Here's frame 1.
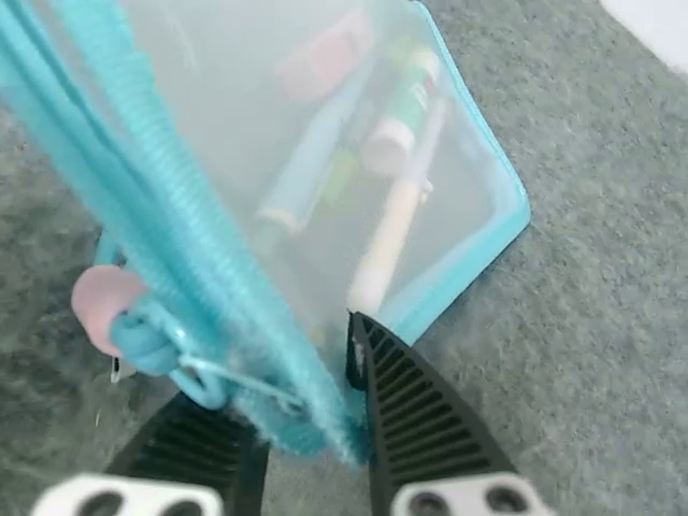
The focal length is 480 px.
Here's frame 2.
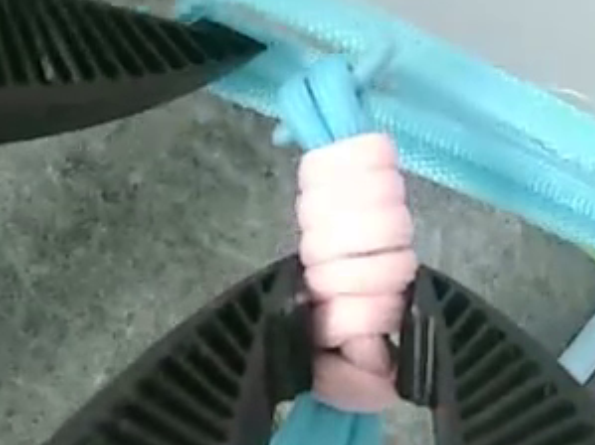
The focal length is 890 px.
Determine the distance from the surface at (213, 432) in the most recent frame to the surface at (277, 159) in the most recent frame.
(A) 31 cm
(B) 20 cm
(B)
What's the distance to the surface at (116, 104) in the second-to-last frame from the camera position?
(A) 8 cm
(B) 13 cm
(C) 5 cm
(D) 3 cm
(A)
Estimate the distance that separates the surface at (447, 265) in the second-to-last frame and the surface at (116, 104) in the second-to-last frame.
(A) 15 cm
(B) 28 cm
(A)
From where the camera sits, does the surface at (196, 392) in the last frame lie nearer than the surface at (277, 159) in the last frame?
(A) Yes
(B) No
(A)
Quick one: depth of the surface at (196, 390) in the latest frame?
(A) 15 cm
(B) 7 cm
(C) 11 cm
(C)
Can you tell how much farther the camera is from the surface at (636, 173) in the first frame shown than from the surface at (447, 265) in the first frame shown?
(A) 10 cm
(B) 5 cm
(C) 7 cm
(B)
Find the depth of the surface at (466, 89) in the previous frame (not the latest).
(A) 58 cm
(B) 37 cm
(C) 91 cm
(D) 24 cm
(D)
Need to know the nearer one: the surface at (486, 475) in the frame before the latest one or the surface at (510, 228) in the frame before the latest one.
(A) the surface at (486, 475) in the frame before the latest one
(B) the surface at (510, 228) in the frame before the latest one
(A)
